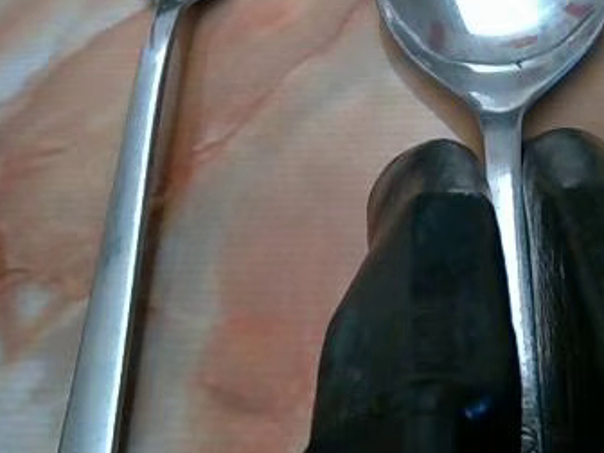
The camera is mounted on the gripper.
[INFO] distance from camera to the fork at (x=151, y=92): 0.121 m
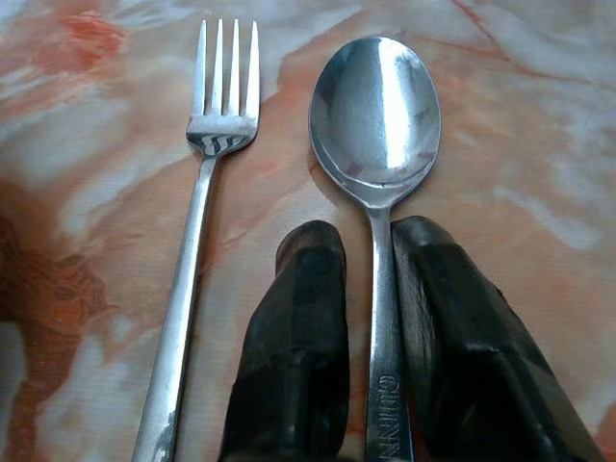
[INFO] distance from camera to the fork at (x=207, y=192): 0.114 m
